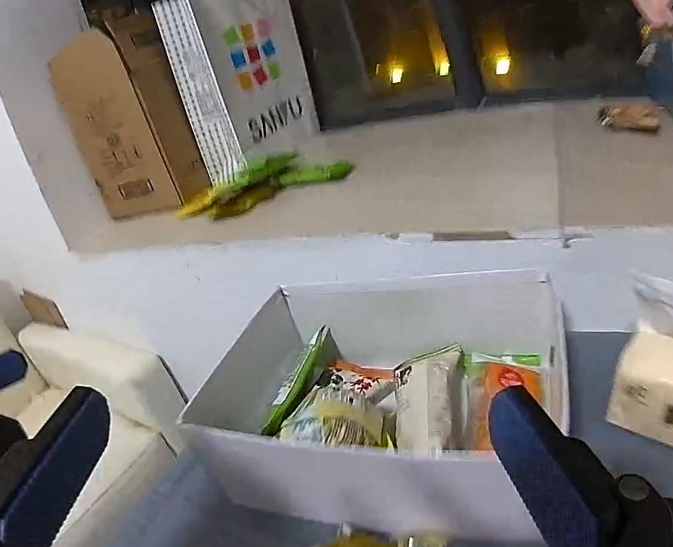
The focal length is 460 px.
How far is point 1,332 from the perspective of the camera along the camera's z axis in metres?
1.055

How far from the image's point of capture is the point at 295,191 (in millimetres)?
731

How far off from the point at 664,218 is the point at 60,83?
1.029 m

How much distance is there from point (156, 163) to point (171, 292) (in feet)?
0.841

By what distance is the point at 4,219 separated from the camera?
946mm

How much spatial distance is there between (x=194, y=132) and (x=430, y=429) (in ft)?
2.396

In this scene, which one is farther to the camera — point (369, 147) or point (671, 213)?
point (369, 147)

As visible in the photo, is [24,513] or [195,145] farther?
[195,145]

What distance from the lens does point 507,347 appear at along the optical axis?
43.4 centimetres

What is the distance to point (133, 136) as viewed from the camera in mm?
788

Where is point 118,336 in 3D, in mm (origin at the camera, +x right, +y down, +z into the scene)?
(-498, 150, 964)

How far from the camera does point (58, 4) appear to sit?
2.499ft

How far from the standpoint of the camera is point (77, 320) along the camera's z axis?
3.390 feet

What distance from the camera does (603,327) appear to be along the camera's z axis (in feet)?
1.460

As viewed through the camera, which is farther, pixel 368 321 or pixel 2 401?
pixel 2 401

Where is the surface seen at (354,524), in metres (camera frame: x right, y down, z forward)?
(0.018, 0.205, 0.336)

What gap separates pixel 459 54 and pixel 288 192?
0.473 meters
